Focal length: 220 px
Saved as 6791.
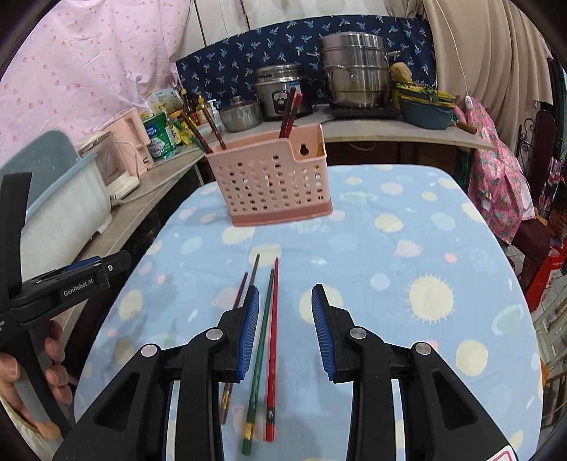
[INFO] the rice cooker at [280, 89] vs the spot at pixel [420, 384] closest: spot at pixel [420, 384]
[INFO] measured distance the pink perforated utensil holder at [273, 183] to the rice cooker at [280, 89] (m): 0.68
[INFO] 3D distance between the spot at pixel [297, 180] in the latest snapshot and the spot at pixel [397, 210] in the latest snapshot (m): 0.18
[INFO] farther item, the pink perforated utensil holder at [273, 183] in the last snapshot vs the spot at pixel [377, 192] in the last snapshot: spot at pixel [377, 192] in the last snapshot
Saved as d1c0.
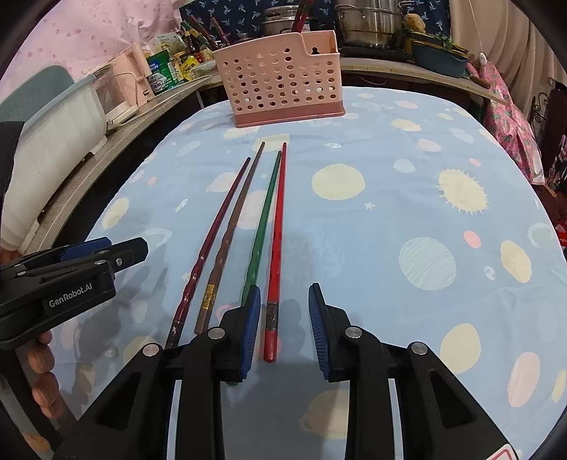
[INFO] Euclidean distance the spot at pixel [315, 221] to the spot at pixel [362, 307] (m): 0.08
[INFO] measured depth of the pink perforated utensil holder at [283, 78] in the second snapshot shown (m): 0.26
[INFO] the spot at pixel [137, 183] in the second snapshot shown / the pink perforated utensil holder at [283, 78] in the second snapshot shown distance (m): 0.28
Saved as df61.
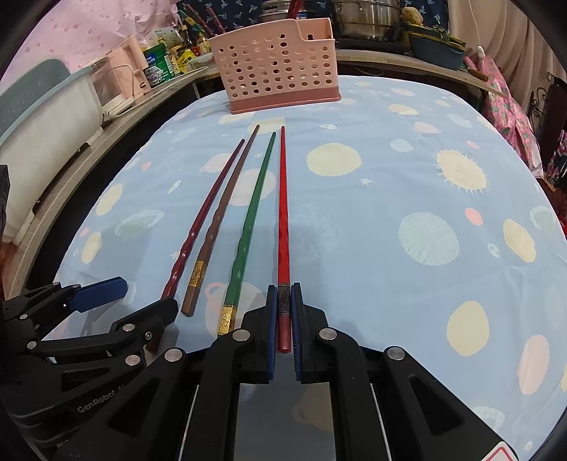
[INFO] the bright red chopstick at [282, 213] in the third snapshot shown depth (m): 0.16
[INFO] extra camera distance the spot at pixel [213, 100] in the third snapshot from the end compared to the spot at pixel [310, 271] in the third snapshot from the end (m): 0.72
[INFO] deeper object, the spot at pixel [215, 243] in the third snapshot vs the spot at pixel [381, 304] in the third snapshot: spot at pixel [215, 243] in the third snapshot
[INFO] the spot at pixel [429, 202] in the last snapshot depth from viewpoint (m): 0.15
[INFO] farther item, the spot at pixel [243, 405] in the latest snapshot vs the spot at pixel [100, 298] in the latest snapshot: spot at pixel [100, 298] in the latest snapshot
